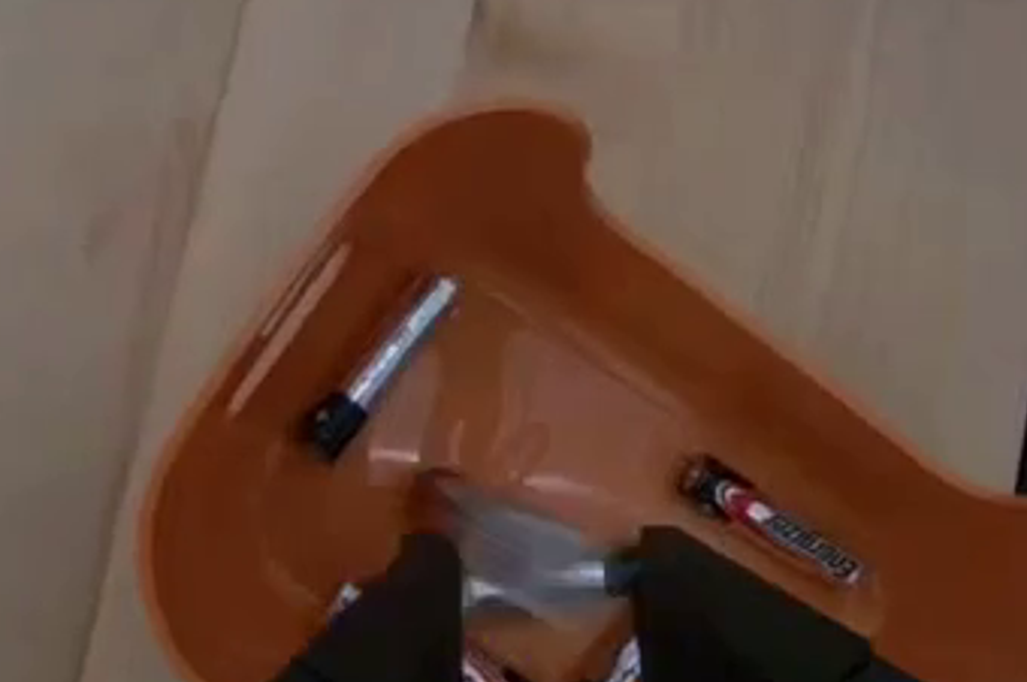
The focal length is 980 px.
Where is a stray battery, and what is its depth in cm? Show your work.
Location: (336, 417)
Endpoints: (314, 445), (451, 280)
Size in the image = √((451 − 314)² + (445 − 280)²) = 214 px
Actual size ≈ 4.3 cm
Depth = focal length × actual size ÷ size in the image = 980 × 4.3 ÷ 214 = 19.7 cm
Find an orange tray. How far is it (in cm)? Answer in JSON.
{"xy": [587, 372], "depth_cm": 20.4}
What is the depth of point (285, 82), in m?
0.201
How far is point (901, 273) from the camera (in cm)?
22.5
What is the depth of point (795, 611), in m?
0.082
